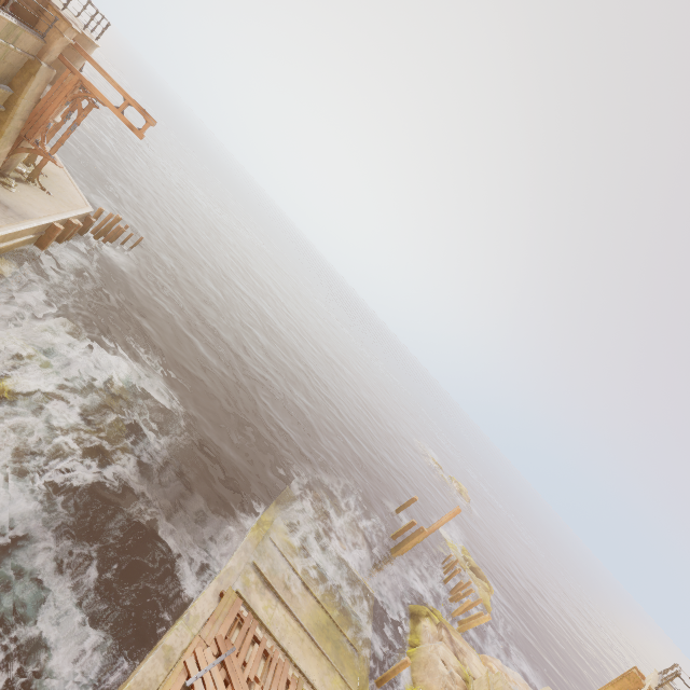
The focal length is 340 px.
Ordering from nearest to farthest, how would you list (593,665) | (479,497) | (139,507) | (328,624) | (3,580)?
(3,580) < (139,507) < (328,624) < (593,665) < (479,497)

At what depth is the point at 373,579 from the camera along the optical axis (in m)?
20.3

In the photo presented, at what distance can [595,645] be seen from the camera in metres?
59.2

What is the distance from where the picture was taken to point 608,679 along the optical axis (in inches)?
1916

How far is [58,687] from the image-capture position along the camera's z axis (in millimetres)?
7441

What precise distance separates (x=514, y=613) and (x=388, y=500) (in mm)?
20790

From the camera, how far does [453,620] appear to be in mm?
24484

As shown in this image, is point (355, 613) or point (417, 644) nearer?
point (355, 613)

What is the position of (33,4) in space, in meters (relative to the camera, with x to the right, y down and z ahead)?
(-10.73, -11.74, 11.91)

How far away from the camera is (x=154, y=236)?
106ft

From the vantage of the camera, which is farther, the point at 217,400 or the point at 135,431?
the point at 217,400

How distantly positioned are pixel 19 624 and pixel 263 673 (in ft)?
20.4

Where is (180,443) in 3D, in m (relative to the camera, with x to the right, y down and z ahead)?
(-7.49, 4.49, 15.71)

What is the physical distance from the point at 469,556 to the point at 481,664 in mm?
15829

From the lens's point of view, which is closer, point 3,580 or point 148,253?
point 3,580

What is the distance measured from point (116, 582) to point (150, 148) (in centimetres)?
7421

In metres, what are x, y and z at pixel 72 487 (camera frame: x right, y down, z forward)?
(-8.22, 4.31, 10.41)

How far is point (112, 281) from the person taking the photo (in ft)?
68.9

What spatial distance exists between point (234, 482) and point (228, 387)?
7.61 metres

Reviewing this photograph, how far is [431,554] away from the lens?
30.1 m

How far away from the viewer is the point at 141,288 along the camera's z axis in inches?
916

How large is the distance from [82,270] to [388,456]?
34639 mm

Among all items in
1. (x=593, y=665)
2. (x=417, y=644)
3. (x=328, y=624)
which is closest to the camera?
(x=328, y=624)
